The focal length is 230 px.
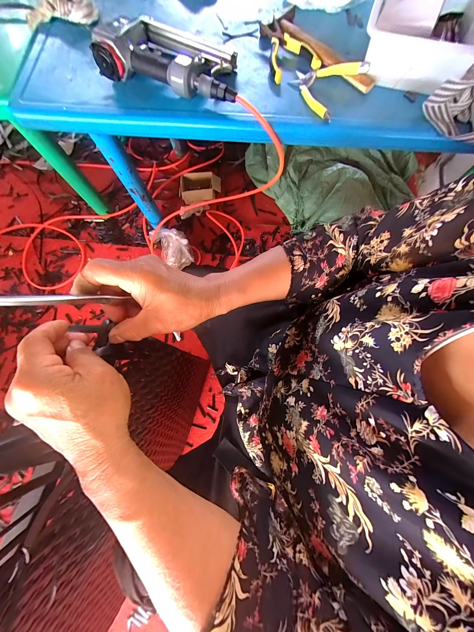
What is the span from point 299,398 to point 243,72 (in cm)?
67.6

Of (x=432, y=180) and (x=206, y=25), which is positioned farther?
(x=432, y=180)

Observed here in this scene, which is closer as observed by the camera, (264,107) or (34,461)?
(34,461)

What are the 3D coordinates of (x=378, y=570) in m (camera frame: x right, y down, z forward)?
(0.087, 0.157, 0.141)

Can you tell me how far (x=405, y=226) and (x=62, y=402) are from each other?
1.014ft

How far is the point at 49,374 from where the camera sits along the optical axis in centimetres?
15.4

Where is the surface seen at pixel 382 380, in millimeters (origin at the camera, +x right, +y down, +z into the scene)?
(108, 48, 170)

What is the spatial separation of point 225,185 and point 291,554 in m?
1.16

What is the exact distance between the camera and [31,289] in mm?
944

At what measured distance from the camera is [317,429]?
0.20 meters

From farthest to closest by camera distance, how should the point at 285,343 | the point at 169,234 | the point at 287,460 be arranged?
the point at 169,234, the point at 285,343, the point at 287,460

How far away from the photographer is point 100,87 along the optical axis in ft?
1.60

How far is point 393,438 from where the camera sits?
155mm

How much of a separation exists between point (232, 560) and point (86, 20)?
101.5 centimetres

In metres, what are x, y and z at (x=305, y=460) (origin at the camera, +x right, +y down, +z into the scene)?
(0.062, 0.132, 0.209)

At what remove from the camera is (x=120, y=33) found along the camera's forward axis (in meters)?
0.44

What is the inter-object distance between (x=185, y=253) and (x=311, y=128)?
1.854ft

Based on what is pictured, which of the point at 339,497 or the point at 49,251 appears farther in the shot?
the point at 49,251

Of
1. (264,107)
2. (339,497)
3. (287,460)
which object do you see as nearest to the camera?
(339,497)

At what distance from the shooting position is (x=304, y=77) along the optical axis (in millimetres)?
472

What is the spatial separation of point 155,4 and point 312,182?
651mm

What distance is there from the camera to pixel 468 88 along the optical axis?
0.38 meters

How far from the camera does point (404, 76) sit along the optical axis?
1.404 feet
